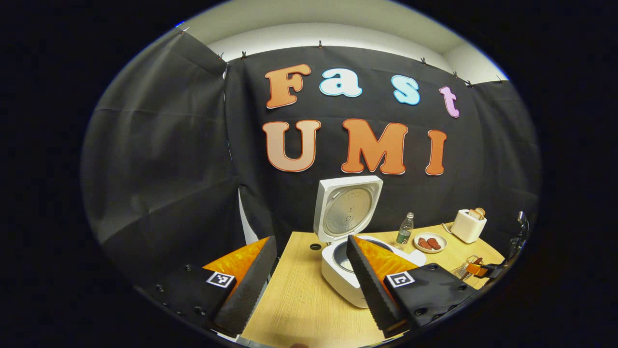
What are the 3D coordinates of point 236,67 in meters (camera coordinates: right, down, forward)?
(-0.512, -0.860, 0.742)

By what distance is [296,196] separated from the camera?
0.883 metres

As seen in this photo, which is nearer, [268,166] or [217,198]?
[217,198]

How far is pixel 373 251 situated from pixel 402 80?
3.302 ft

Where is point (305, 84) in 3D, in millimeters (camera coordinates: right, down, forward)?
(-22, -571, 721)

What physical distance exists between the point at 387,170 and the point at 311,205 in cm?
48.1

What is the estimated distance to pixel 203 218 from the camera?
22.23 inches

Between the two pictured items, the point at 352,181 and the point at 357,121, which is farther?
the point at 357,121

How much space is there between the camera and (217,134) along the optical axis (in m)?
0.735

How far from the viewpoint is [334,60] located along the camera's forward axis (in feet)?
2.170

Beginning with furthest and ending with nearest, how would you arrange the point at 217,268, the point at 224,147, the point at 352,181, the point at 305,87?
1. the point at 224,147
2. the point at 305,87
3. the point at 352,181
4. the point at 217,268

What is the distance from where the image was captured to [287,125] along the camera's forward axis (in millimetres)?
786

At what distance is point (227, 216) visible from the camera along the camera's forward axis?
0.758 m

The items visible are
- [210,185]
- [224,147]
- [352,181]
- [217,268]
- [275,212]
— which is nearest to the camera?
[217,268]

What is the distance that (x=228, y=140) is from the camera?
847 millimetres

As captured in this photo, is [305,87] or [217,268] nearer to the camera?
[217,268]

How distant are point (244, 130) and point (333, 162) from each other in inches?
22.64

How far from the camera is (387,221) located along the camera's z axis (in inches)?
31.53

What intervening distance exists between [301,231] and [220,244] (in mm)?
522

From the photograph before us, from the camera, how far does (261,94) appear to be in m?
0.763

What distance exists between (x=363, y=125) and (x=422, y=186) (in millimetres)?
534

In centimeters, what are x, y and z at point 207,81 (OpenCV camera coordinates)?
(-58.9, -61.5, 58.8)

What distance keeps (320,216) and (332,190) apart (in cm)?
9.3
